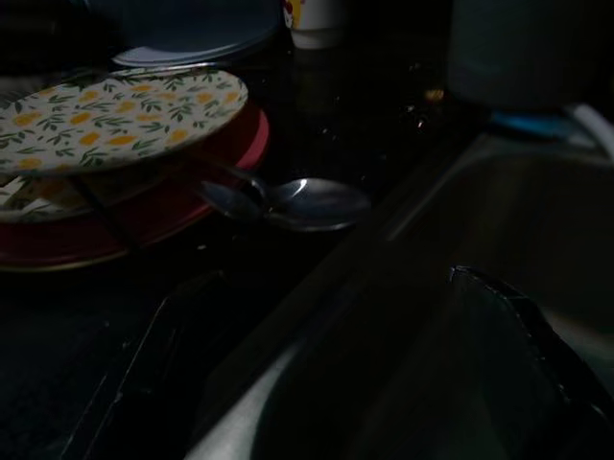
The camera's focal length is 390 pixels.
Of the surface at (219, 418) and the surface at (177, 86), the one sitting further away is the surface at (177, 86).
From where the picture was taken, the surface at (14, 172) is about 0.216 metres away.
The distance from the surface at (177, 86) to the surface at (14, 172) is 0.143 metres.
Looking at the surface at (319, 305) and the surface at (502, 105), what sits nearer the lens is the surface at (319, 305).
Comparing how far the surface at (55, 328) and the surface at (538, 197) are from the camera, the nearer is the surface at (55, 328).
